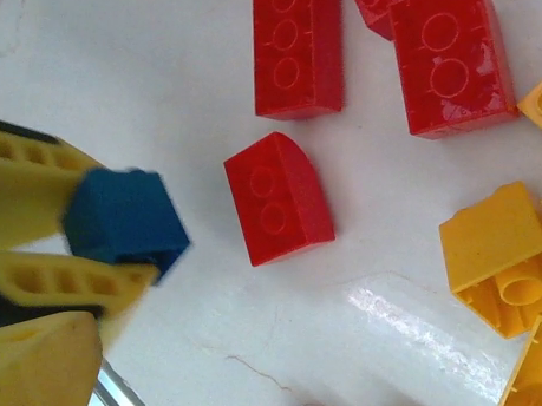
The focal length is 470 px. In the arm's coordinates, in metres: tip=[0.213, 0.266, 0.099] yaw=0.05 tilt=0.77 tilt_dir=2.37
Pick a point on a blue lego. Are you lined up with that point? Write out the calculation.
Blue lego: pixel (121, 218)
Where the gripper would land if lowered vertically: (461, 278)
Gap right in the picture ≈ -0.106 m
Gap up in the picture ≈ 0.021 m
Picture right, in the arm's axes = (cos(yaw), sin(yaw)) = (cos(0.05), sin(0.05)) = (0.999, 0.050)
Picture up, in the arm's axes = (-sin(yaw), cos(yaw)) = (-0.050, 0.999)
Move = gap right × picture right + gap up × picture up = -0.106 × (0.999, 0.050) + 0.021 × (-0.050, 0.999) = (-0.107, 0.016) m
Goal = tip + move = (0.213, 0.266) + (-0.107, 0.016) = (0.106, 0.282) m
Length of the move = √((-0.107)² + 0.016²) = 0.108 m
Lined up (within 0.02 m)? 0.108 ≥ 0.02, so no
